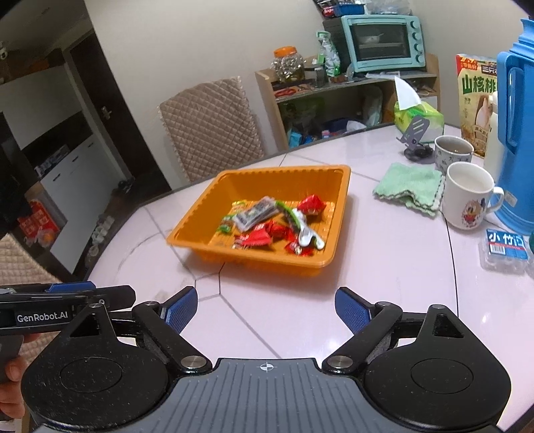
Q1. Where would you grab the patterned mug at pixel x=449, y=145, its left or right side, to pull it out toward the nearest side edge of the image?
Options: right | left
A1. right

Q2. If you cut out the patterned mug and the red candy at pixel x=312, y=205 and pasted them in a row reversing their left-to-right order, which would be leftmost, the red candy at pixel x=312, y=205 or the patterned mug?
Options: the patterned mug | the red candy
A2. the patterned mug

